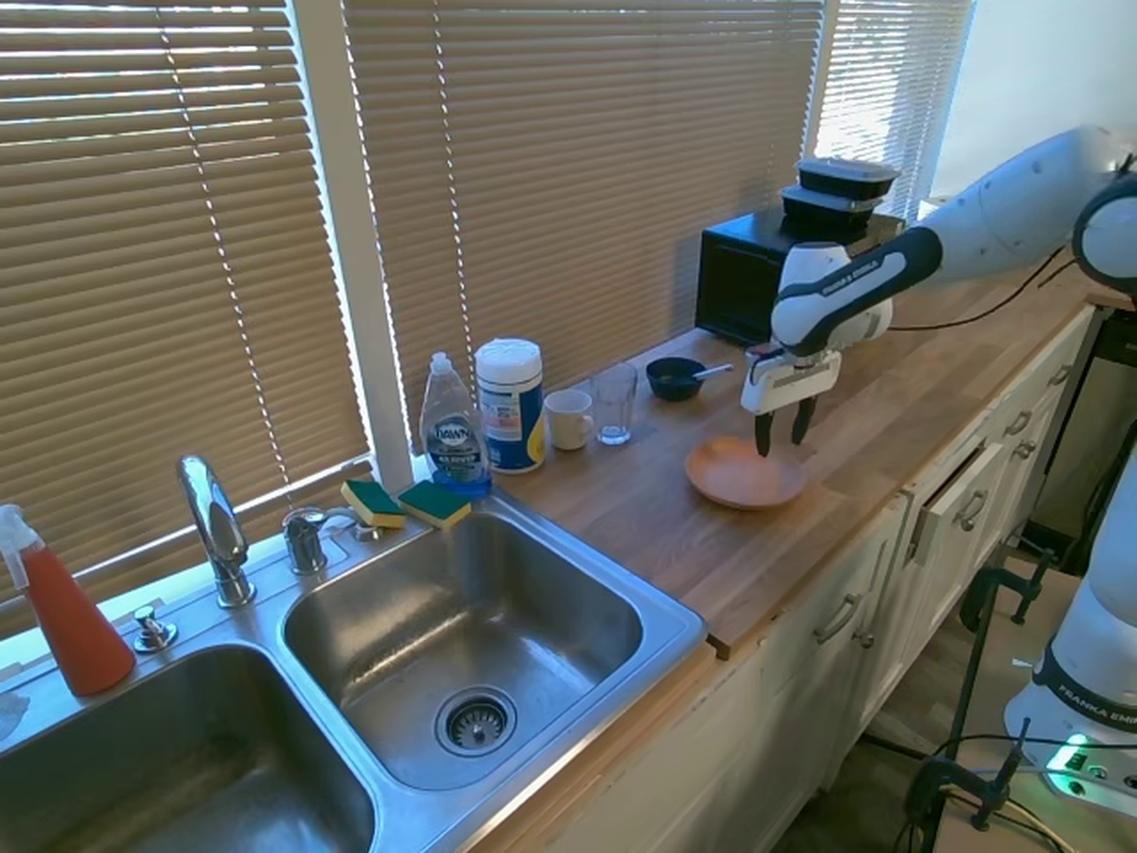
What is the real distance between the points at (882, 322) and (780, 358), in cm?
16.1
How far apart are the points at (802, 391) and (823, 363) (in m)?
0.059
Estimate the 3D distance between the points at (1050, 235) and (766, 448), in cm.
52.1
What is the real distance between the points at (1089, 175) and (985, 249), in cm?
11.4
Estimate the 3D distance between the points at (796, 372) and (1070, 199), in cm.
46.4
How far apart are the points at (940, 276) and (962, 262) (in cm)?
2.6
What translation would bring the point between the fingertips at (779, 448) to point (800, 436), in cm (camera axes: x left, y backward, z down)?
-3.9, -0.8, -2.1
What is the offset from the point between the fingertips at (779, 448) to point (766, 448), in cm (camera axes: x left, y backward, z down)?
3.2, 4.1, -0.1
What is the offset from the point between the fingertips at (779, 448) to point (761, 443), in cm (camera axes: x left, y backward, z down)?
4.1, 3.9, -1.0
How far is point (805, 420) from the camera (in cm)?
119.2
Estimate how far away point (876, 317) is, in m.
0.962
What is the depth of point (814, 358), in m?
1.080
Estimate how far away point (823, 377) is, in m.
1.158
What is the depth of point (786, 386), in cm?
110.9
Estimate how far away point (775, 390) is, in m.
1.097
